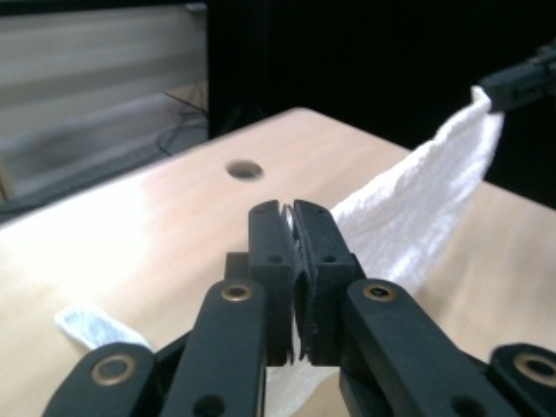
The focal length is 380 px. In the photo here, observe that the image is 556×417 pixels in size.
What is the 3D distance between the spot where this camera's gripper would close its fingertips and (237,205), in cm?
33.1

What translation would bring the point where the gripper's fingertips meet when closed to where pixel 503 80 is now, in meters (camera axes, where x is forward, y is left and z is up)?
(0.176, -0.164, 0.102)

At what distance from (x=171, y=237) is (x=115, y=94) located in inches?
52.05

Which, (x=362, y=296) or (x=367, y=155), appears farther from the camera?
(x=367, y=155)

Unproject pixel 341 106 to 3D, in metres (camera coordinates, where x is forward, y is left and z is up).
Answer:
(1.218, -0.199, 0.323)

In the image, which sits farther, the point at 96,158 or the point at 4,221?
the point at 96,158

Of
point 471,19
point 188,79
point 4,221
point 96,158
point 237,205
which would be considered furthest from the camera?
point 188,79

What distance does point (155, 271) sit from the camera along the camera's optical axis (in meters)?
0.345

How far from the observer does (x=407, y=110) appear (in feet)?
3.528

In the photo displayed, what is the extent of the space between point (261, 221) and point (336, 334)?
3.4 cm

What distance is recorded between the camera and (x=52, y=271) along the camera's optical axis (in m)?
0.328

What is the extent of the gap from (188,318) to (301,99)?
1122 mm

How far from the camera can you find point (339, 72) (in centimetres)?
117.7

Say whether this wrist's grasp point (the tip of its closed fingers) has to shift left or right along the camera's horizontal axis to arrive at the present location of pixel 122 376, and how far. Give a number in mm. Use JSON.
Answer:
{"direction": "left", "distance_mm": 24}

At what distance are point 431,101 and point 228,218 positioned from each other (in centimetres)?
81.3

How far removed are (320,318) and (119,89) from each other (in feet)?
5.354

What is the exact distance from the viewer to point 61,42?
1.227 metres

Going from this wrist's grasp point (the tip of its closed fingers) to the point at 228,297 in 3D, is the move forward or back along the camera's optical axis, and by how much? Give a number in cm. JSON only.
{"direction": "back", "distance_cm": 4.4}

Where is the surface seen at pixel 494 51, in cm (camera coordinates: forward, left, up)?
(89.1, -49.0, 35.8)

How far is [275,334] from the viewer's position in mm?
78

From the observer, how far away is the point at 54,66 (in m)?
1.241

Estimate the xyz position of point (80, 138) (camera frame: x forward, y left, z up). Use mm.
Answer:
(1678, 913, 325)

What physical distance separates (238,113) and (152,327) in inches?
49.15

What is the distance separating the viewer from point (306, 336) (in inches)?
3.31

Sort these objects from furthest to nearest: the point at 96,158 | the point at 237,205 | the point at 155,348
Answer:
the point at 96,158
the point at 237,205
the point at 155,348

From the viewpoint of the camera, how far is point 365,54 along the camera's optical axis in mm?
1098

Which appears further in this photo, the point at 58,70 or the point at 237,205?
the point at 58,70
